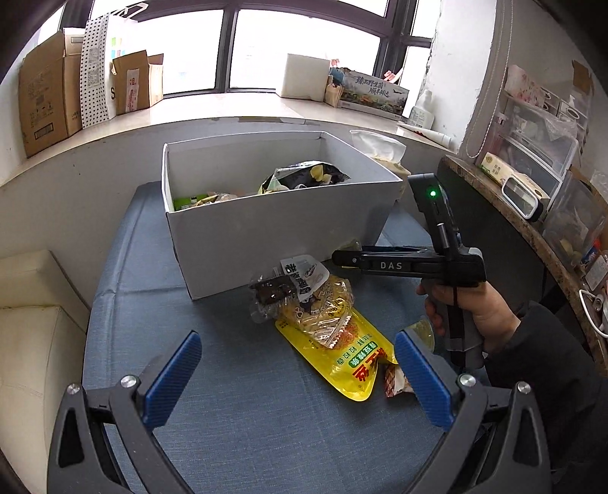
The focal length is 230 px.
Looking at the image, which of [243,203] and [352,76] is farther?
[352,76]

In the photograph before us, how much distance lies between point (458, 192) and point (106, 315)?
1.043m

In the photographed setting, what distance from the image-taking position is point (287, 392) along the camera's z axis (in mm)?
195

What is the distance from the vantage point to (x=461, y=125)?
0.535 metres

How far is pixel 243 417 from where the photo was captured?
17.1 cm

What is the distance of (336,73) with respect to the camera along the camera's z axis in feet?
2.006

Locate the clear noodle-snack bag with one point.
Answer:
[304,304]

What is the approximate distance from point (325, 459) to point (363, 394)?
0.236 feet

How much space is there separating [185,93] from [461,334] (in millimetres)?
1084

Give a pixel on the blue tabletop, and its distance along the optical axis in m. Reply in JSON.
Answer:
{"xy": [236, 410], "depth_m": 0.174}

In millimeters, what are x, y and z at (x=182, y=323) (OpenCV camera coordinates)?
(-127, 65, 224)

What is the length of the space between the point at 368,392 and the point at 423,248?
179 mm

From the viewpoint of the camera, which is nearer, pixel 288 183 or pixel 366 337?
pixel 366 337

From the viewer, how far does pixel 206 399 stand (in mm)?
176

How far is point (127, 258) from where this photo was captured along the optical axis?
26.6 cm

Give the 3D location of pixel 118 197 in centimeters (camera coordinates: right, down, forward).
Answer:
(-42.0, -15.2, 40.3)

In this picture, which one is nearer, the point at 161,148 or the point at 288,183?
the point at 288,183

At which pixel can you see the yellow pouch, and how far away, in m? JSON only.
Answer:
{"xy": [342, 353], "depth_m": 0.211}

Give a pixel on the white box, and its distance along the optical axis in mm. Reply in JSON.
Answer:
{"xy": [274, 236], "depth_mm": 238}

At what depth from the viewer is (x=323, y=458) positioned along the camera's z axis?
0.500 ft

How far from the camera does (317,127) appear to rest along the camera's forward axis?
0.447 meters
